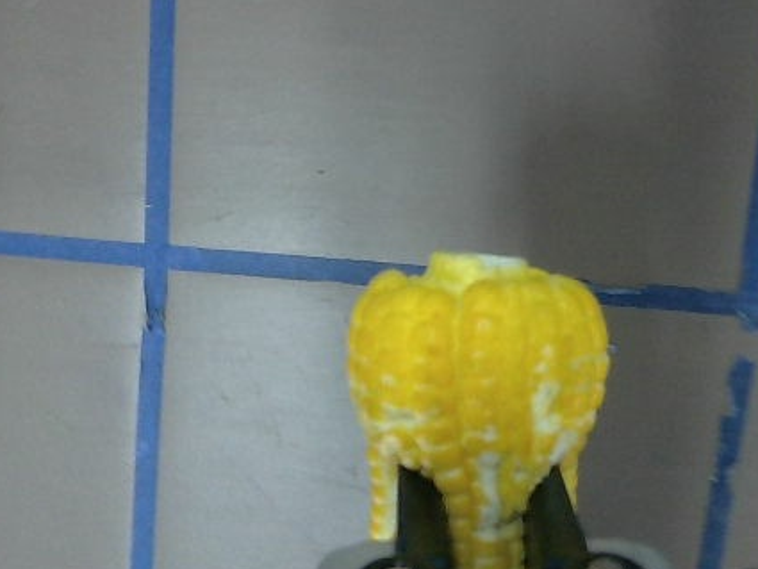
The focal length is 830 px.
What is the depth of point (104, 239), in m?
0.34
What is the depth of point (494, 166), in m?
0.32
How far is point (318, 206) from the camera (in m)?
0.33
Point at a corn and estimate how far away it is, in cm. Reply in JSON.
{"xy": [480, 355], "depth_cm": 13.9}
